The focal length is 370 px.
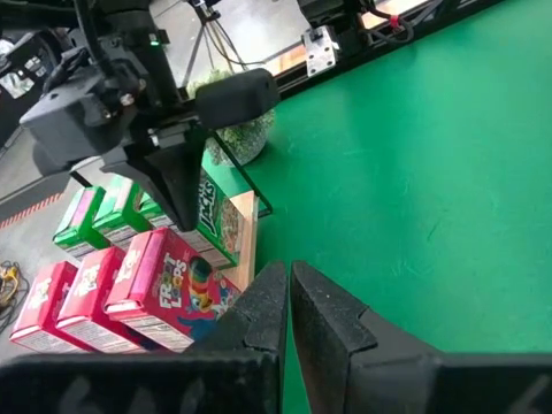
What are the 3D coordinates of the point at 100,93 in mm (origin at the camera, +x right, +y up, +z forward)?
(-89, 58, 184)

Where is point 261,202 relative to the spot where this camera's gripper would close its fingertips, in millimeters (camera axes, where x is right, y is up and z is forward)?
(-25, 26, 412)

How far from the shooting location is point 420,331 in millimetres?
323

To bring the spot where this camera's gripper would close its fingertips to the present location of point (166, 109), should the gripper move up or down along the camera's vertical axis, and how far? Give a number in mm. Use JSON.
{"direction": "up", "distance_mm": 85}

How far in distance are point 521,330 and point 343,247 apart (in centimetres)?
17.4

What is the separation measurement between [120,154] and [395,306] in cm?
26.8

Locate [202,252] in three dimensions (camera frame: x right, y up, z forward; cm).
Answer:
(-7.7, -4.8, 38.8)

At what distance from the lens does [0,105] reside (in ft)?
16.316

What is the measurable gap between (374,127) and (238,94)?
338 millimetres

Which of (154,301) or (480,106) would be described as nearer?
(154,301)

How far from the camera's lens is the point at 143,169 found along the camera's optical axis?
263 mm

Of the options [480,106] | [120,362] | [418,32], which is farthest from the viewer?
[418,32]

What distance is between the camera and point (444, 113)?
0.470 metres

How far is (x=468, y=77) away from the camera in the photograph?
489 mm

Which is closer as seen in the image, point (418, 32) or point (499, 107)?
point (499, 107)

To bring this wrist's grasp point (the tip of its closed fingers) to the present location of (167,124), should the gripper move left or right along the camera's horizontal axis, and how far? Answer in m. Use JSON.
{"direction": "left", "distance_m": 0.077}

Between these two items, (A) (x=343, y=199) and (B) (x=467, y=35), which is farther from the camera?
(B) (x=467, y=35)

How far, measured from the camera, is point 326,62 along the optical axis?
0.639 meters

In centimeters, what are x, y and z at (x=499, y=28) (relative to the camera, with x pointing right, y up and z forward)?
(30.2, 24.2, 52.0)

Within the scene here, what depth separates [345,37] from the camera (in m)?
0.610

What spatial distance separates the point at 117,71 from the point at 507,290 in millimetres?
331

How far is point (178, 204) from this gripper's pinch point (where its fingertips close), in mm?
186

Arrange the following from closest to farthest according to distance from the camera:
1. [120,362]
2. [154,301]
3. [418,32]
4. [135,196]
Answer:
[120,362] → [154,301] → [135,196] → [418,32]

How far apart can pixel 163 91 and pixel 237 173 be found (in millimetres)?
348

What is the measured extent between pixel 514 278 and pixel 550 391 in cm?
33.0

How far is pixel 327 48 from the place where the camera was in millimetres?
670

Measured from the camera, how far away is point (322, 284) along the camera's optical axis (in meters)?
0.087
